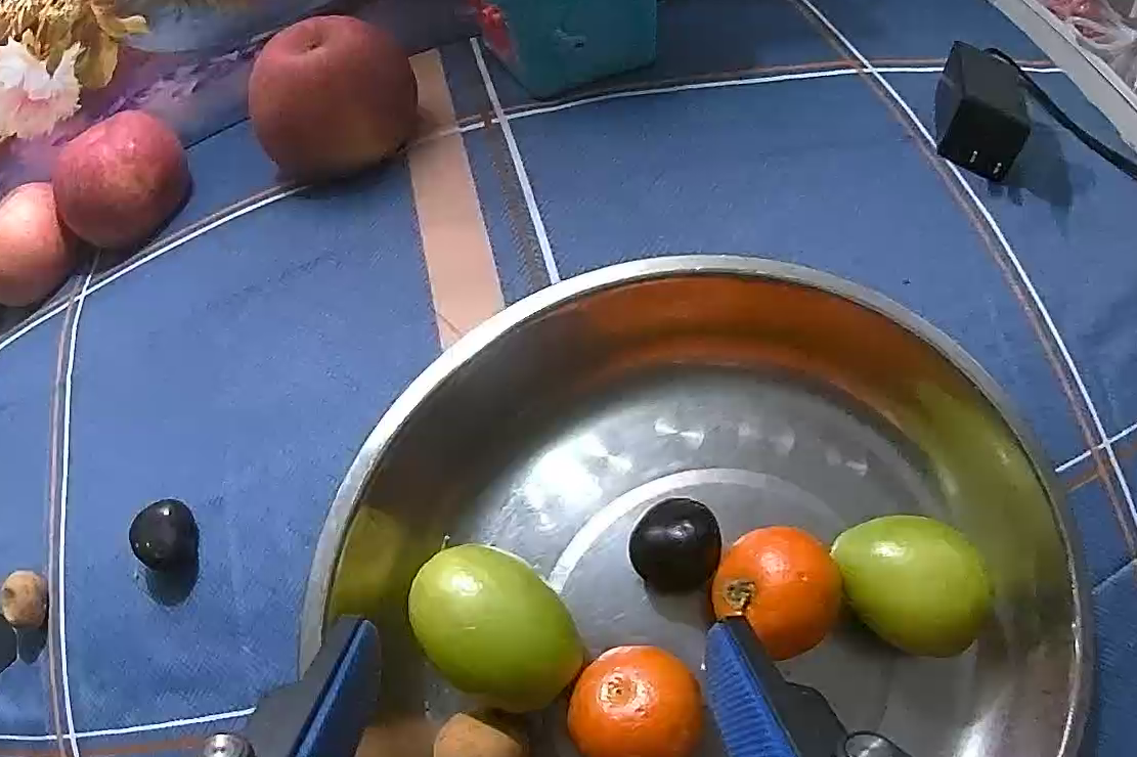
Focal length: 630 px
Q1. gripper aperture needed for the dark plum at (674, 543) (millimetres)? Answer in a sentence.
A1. Width-wise, the dark plum at (674, 543) comes in at 27 millimetres.

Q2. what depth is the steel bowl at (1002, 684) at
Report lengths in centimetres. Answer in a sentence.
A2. The steel bowl at (1002, 684) appears at a camera distance of 15.2 centimetres.

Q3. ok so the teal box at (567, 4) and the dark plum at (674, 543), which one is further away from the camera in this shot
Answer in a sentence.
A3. Measured from the camera, the farther of the teal box at (567, 4) and the dark plum at (674, 543) is the teal box.

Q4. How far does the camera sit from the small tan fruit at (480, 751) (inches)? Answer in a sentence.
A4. The small tan fruit at (480, 751) appears at a camera distance of 6.3 inches.

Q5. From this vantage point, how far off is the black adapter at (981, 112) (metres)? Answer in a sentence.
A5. The range from the camera to the black adapter at (981, 112) is 0.194 metres.

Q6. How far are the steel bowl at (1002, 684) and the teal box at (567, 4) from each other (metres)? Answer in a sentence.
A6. A string stretched from the steel bowl at (1002, 684) to the teal box at (567, 4) would measure 0.308 metres.

